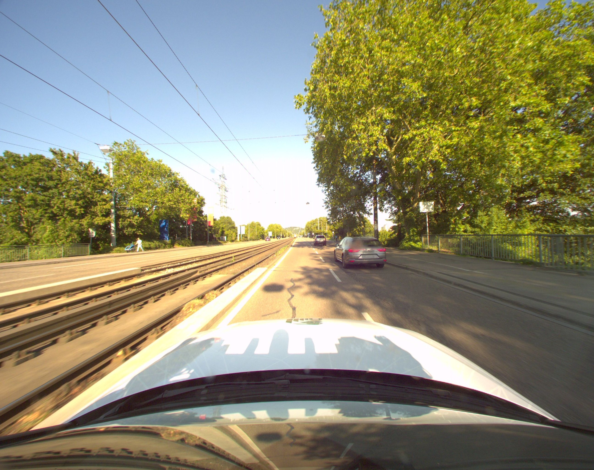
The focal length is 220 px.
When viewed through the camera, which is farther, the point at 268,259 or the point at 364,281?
the point at 268,259

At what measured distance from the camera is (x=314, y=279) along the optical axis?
25.7 feet

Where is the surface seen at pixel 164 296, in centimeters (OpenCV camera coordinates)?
(-401, 181, 653)

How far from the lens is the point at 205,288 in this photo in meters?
7.48

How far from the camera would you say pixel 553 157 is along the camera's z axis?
9661 millimetres

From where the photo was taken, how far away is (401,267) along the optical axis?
33.1 ft

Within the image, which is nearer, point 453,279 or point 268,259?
point 453,279

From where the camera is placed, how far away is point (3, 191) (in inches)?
794

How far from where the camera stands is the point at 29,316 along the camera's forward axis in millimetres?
5205

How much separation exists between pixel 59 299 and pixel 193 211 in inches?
1225

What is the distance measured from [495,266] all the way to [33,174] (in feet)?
124

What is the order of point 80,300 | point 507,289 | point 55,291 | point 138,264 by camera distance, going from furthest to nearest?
1. point 138,264
2. point 55,291
3. point 80,300
4. point 507,289

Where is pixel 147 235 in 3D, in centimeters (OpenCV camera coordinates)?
(-2383, 33, 3454)

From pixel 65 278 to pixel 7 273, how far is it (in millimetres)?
6586

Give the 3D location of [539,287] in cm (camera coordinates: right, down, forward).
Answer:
(586, 132, 547)

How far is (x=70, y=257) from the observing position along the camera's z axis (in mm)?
21050

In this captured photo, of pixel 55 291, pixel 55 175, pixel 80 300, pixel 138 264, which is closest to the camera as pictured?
pixel 80 300

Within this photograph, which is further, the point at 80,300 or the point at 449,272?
the point at 449,272

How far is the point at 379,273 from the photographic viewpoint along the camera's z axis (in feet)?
29.1

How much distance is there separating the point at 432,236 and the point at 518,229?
4.50m

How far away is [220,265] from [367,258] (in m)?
8.25

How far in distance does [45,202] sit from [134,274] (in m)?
21.3

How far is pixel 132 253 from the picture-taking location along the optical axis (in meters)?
27.6
